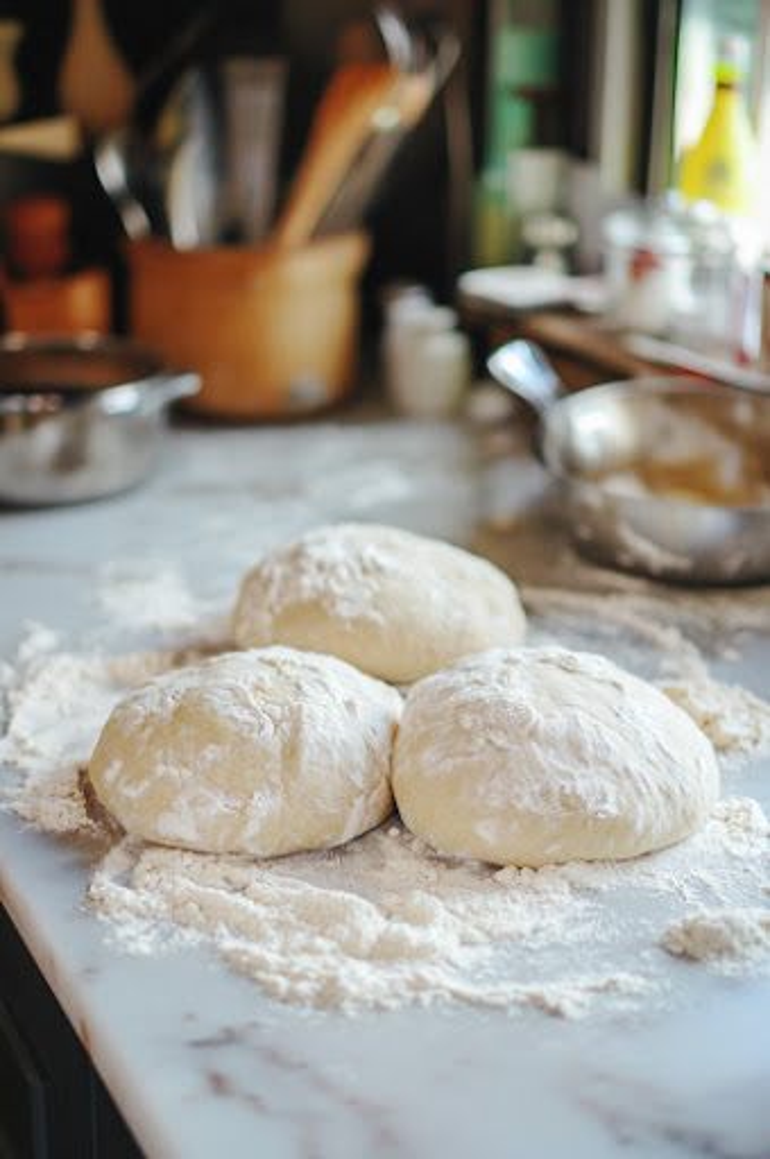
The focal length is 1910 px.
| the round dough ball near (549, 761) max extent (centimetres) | 16.0 |
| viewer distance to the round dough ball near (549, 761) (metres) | 0.937 |
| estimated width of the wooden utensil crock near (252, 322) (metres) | 0.175 |
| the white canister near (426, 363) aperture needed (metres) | 0.067 |
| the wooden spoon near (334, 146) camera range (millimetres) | 1404 |
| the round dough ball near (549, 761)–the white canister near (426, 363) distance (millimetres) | 609 |
